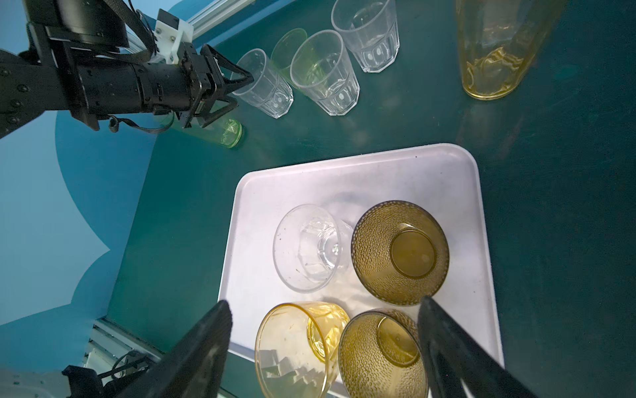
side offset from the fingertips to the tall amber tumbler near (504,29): right: 6.0 inches
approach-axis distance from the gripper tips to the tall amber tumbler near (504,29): 6.1 inches
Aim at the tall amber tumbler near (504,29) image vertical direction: up
